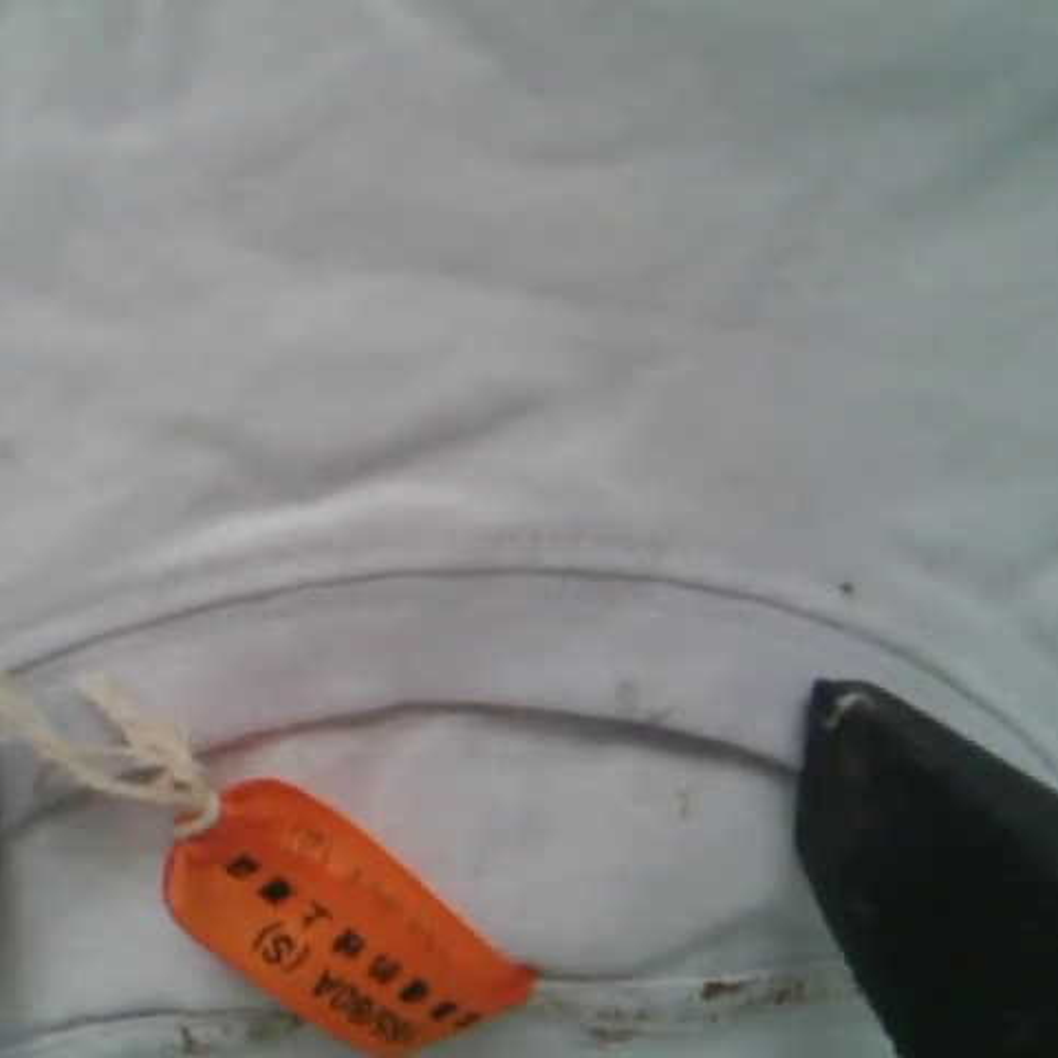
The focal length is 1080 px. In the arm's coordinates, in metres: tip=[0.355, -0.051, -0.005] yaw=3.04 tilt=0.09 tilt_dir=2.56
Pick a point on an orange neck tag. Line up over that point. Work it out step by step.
Orange neck tag: at (344, 926)
Where the gripper would land: (390, 727)
Gap right in the image ≈ -0.007 m
Gap up in the image ≈ -0.013 m
Image right, in the arm's axes = (cos(yaw), sin(yaw)) = (cos(3.04), sin(3.04)) = (-0.995, 0.101)
Image up, in the arm's axes = (-sin(yaw), cos(yaw)) = (-0.101, -0.995)
Move = gap right × image right + gap up × image up = -0.007 × (-0.995, 0.101) + (-0.013) × (-0.101, -0.995) = (0.008, 0.012) m
Goal = tip + move = (0.355, -0.051) + (0.008, 0.012) = (0.363, -0.039) m
Distance to move = √(0.008² + 0.012²) = 0.014 m
Lined up before moving (within 0.02 m)? 0.014 < 0.02, so yes
